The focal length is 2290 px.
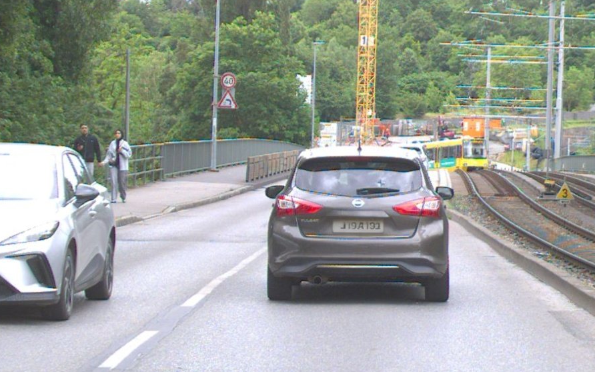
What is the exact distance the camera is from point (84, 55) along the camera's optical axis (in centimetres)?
7225

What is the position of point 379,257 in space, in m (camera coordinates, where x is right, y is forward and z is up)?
(0.76, 20.99, -0.66)

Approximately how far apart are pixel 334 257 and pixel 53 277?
2760mm

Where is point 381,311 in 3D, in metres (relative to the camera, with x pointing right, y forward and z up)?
(0.76, 20.57, -1.12)

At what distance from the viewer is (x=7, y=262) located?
772 inches

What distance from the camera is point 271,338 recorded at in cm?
1773

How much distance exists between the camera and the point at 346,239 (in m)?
21.0

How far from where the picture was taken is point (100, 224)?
66.4 feet

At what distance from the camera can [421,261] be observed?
825 inches

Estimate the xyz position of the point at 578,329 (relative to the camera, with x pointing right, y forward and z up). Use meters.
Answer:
(2.30, 18.62, -1.17)

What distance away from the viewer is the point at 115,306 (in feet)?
67.9

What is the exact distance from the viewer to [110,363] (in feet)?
50.9

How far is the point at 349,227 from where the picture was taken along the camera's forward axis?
21.2m
